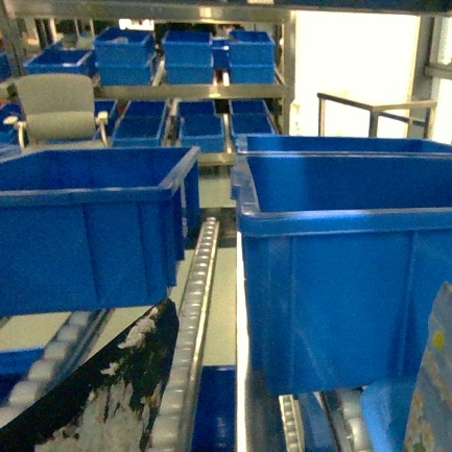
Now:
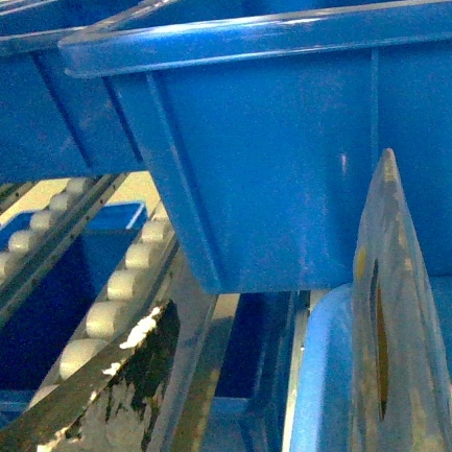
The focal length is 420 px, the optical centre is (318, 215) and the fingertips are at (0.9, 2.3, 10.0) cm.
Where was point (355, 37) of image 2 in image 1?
[407, 224]
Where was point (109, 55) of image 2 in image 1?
[276, 225]
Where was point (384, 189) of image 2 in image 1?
out of view
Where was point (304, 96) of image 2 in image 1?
[372, 253]
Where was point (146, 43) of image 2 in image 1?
[301, 220]
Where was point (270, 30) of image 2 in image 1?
[365, 218]
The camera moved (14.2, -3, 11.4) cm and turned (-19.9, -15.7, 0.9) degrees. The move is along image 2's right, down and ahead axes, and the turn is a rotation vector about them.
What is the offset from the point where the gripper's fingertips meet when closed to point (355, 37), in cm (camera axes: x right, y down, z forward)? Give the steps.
In image 1: (407, 224)
Lens distortion: small
With the camera's turn undone = (407, 224) rotated by (19.9, 15.7, -0.9) degrees = (548, 62)
Shift in x = 548 - 355 = 193 px
Pixels from centre = 548 - 318 = 230 px
Depth = (focal length * move right - pixels from centre * move ahead) / shift = (420 * 14.2 - 230 * 11.4) / 193 = (5964 - 2622) / 193 = 3342 / 193 = 17.3 cm
Right of the camera = (x - centre x) * depth / focal length = (355 - 318) * 17.3 / 420 = 1.5 cm
Down from the camera = (y - centre y) * depth / focal length = (37 - 215) * 17.3 / 420 = -7.3 cm
Offset = (right, down, depth) - fingertips = (1.5, -7.3, 17.3) - (0.9, 2.3, 10.0) = (0.6, -9.6, 7.3) cm
Between the fingers? no
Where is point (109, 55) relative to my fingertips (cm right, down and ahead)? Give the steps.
In image 1: (276, 225)
Lens distortion: small
With the camera's turn undone = (276, 225) rotated by (19.9, 15.7, -0.9) degrees = (393, 72)
Shift in x = 393 - 109 = 284 px
Pixels from centre = 393 - 318 = 75 px
Depth = (focal length * move right - pixels from centre * move ahead) / shift = (420 * 14.2 - 75 * 11.4) / 284 = (5964 - 855) / 284 = 5109 / 284 = 18.0 cm
Right of the camera = (x - centre x) * depth / focal length = (109 - 318) * 18.0 / 420 = -9.0 cm
Down from the camera = (y - centre y) * depth / focal length = (55 - 215) * 18.0 / 420 = -6.9 cm
Offset = (right, down, depth) - fingertips = (-9.0, -6.9, 18.0) - (0.9, 2.3, 10.0) = (-9.9, -9.2, 8.0) cm
Between the fingers? no
